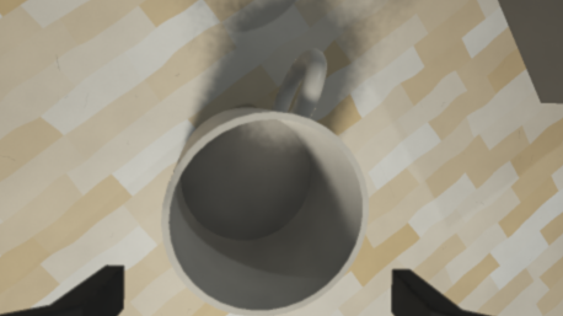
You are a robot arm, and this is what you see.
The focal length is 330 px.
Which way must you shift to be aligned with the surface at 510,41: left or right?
right
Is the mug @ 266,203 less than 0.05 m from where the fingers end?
No
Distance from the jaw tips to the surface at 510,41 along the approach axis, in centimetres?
13.5
